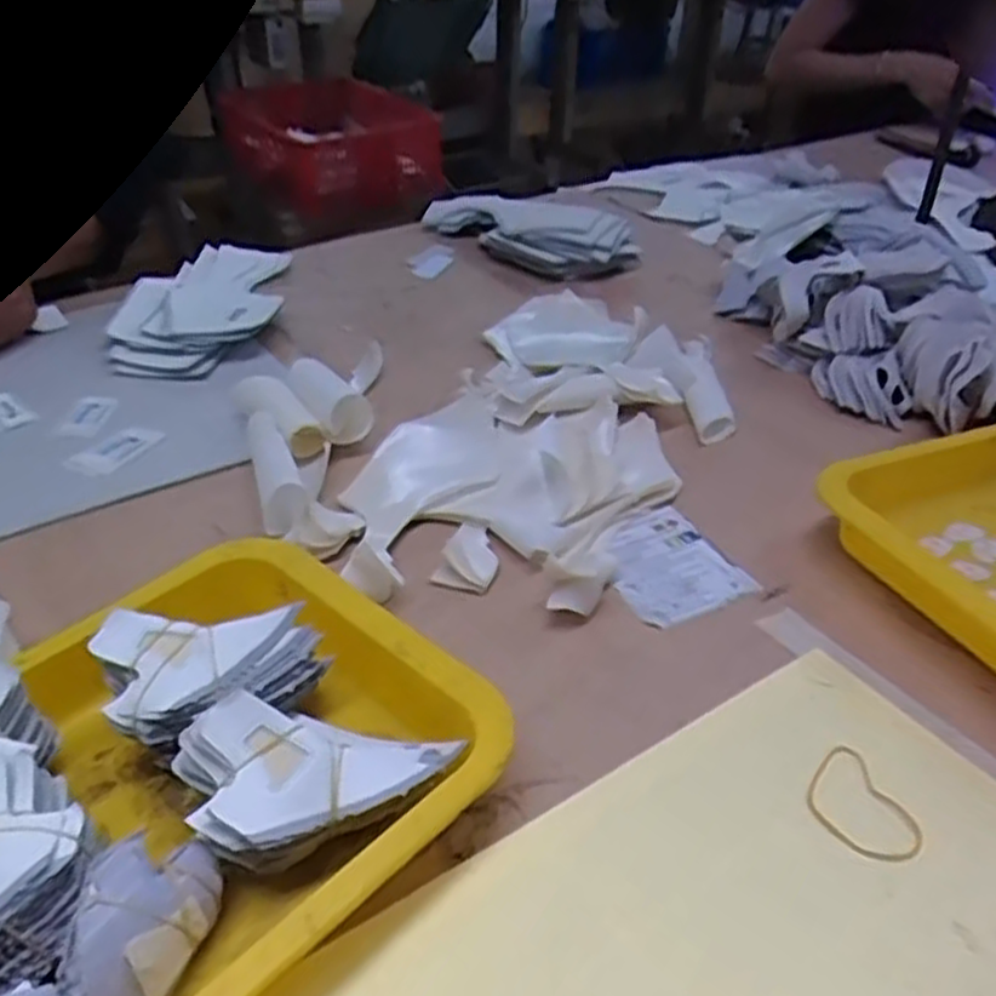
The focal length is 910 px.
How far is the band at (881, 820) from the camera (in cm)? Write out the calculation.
Edge pixels: (825, 755), (912, 858)
Real size ≈ 5.9 cm
Apparent size = sqrt((912 - 825)^2 + (858 - 755)^2) = 135 px
Depth = focal length * real size / apparent size = 910 * 5.9 / 135 = 39.8 cm
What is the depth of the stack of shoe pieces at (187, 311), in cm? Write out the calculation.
Edge pixels: (106, 356), (291, 260)
Real size ≈ 17.7 cm
Apparent size = sqrt((291 - 106)^2 + (356 - 260)^2) = 208 px
Depth = focal length * real size / apparent size = 910 * 17.7 / 208 = 77.4 cm
